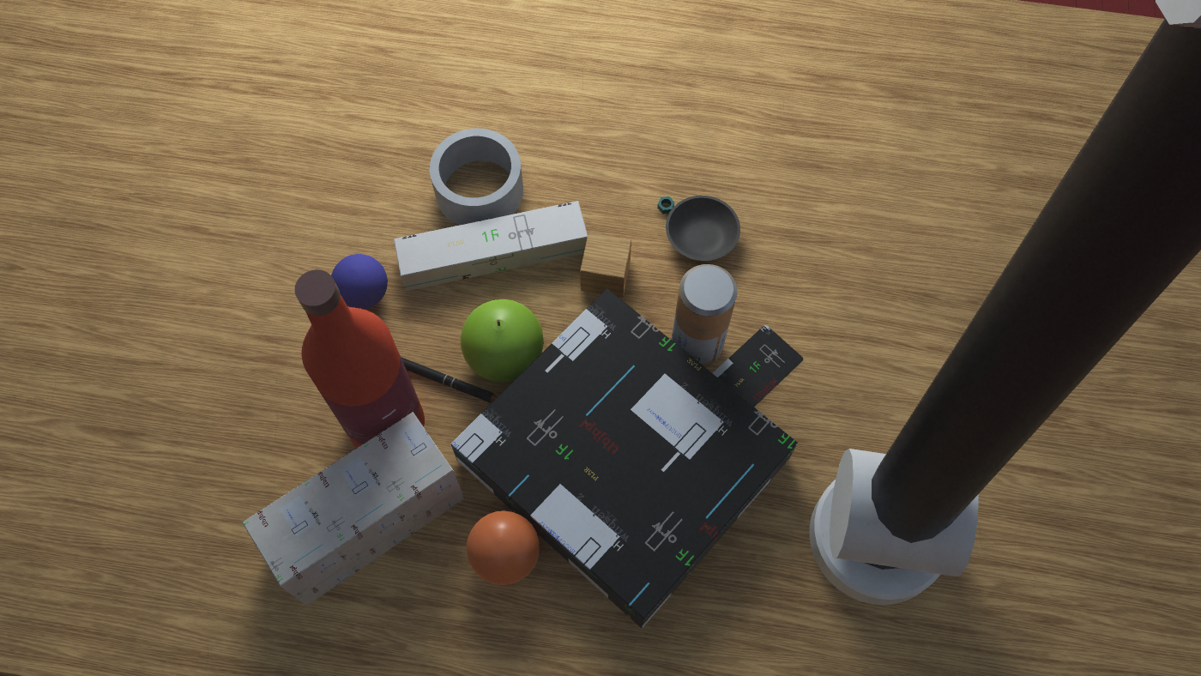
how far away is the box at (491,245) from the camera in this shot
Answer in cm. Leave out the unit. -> 113.2
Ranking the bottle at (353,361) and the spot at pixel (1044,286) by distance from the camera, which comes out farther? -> bottle at (353,361)
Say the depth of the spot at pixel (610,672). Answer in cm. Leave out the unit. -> 99.7
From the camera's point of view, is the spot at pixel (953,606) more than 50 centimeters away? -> Yes.
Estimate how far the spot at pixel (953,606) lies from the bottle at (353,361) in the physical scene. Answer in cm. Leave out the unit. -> 58.9
